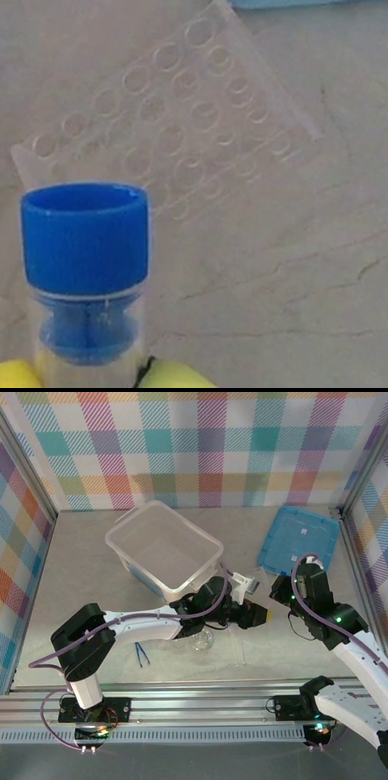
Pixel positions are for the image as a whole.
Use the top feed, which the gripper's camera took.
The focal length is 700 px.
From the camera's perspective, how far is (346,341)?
309mm

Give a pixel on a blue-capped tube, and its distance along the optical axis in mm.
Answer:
(84, 243), 77 mm

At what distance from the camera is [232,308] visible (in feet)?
1.079

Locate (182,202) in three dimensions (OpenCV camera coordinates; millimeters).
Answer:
(-6, 4, 346)

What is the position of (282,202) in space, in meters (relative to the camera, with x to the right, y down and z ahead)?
(0.039, 0.003, 0.333)

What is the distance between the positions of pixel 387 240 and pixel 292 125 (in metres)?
0.066

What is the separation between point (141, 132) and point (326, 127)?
3.48 inches

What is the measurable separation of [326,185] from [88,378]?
257 mm

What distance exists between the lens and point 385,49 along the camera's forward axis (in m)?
0.333

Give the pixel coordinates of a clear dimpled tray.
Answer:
[164,116]

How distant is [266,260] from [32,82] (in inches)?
6.90

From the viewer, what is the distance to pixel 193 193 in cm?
34.4

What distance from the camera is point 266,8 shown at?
359 mm

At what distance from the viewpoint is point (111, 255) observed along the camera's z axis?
0.078 metres

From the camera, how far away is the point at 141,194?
0.272 feet

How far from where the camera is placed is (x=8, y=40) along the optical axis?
0.420 meters
